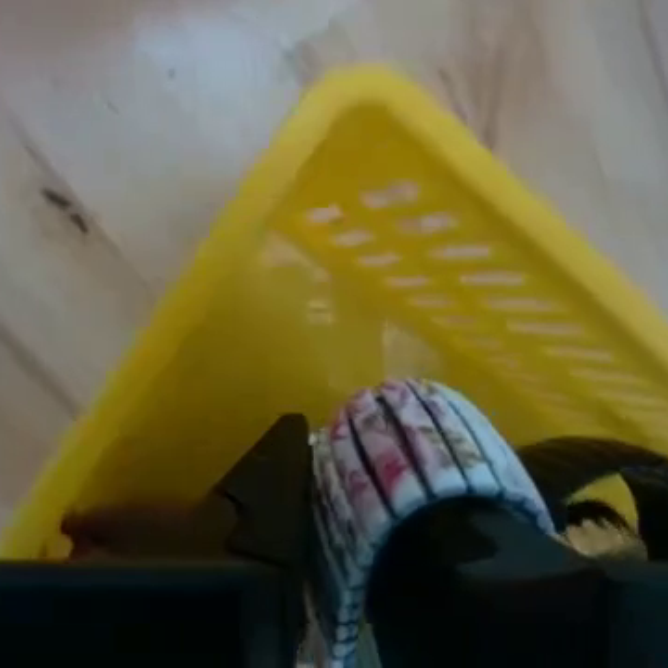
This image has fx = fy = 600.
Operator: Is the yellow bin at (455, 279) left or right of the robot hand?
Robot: Looks like right.
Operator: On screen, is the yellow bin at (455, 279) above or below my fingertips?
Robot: The yellow bin at (455, 279) appears above the fingertips in the image.
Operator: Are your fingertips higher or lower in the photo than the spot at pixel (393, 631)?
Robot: In the photo, the fingertips appear higher than the spot at pixel (393, 631).
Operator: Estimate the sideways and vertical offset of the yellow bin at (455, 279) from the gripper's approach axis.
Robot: Go 2.2 cm right and 2.8 cm up.
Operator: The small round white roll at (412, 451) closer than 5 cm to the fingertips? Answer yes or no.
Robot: yes
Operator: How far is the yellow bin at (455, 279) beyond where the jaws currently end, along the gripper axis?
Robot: Roughly 0.7 cm ahead of the tips.
